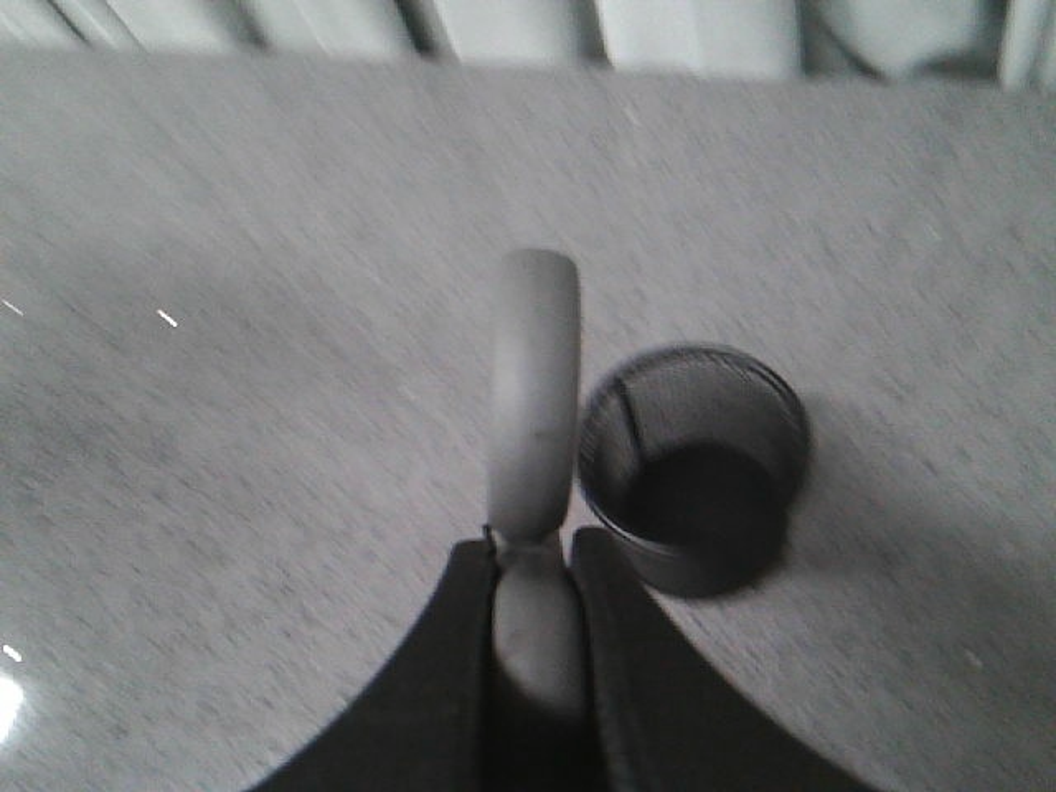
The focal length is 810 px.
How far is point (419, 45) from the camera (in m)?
0.621
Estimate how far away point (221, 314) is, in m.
0.527
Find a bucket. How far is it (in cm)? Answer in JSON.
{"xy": [693, 471], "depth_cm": 40.0}
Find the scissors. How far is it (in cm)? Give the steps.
Location: (537, 388)
Opposite edges: (528, 538), (542, 249)
Span in the image = √((542 − 528)² + (538 − 249)²) = 289 px
True span ≈ 3.6 cm
Distance from the camera = focal length × true span / span in the image = 810 × 3.6 / 289 = 10.1 cm
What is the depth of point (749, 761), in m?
0.062
